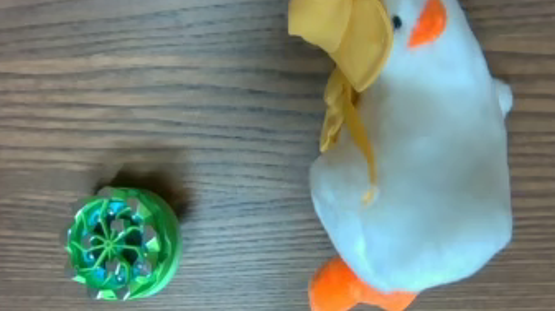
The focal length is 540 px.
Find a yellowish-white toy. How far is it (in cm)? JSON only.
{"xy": [410, 191], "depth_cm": 17.7}
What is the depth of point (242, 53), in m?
0.23
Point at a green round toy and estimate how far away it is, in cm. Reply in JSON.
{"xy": [125, 237], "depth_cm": 23.6}
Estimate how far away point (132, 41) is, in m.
0.23
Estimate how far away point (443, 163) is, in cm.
17.7
